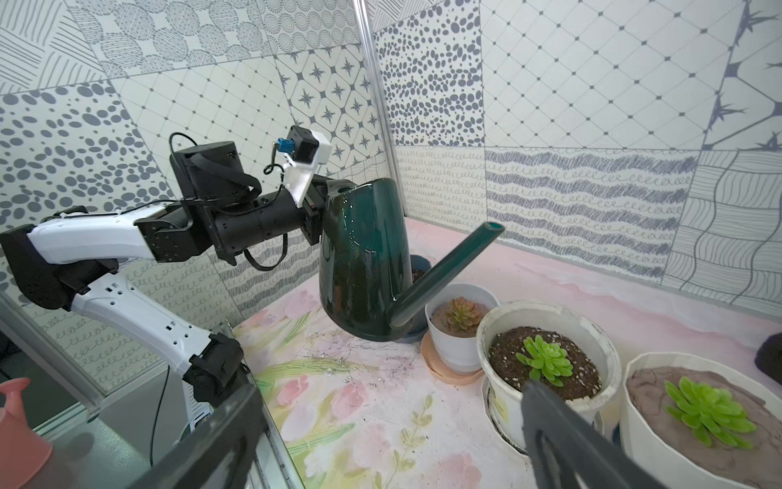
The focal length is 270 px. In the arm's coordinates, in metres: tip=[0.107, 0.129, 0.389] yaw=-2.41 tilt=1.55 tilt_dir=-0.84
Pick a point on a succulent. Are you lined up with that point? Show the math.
Succulent: at (710, 411)
Going straight down, the gripper lands: below the picture
Error right in the picture ≈ 0.293 m
Error up in the picture ≈ 0.115 m
Picture right, in the arm's axes = (cos(yaw), sin(yaw)) = (cos(-2.41), sin(-2.41)) = (-0.744, -0.668)
Picture up, in the arm's axes = (-sin(yaw), cos(yaw)) = (0.668, -0.744)
Move = error right · picture right + error up · picture up = 0.293 · (-0.744, -0.668) + 0.115 · (0.668, -0.744) = (-0.141, -0.281) m
Goal = tip + move = (0.107, 0.129) + (-0.141, -0.281) = (-0.034, -0.152) m
Distance to move = √((-0.141)² + (-0.281)²) = 0.314 m
Lined up (within 0.02 m)? 0.314 ≥ 0.02, so no
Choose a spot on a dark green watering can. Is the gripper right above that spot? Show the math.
Dark green watering can: at (370, 296)
Going straight down, the gripper lands: below the picture
Error right in the picture ≈ -0.037 m
Error up in the picture ≈ 0.173 m
Picture right, in the arm's axes = (cos(yaw), sin(yaw)) = (cos(-2.41), sin(-2.41)) = (-0.744, -0.668)
Picture up, in the arm's axes = (-sin(yaw), cos(yaw)) = (0.668, -0.744)
Move = error right · picture right + error up · picture up = -0.037 · (-0.744, -0.668) + 0.173 · (0.668, -0.744) = (0.143, -0.104) m
Goal = tip + move = (0.107, 0.129) + (0.143, -0.104) = (0.250, 0.025) m
Distance to move = √(0.143² + (-0.104)²) = 0.177 m
Lined up (within 0.02 m)? 0.177 ≥ 0.02, so no
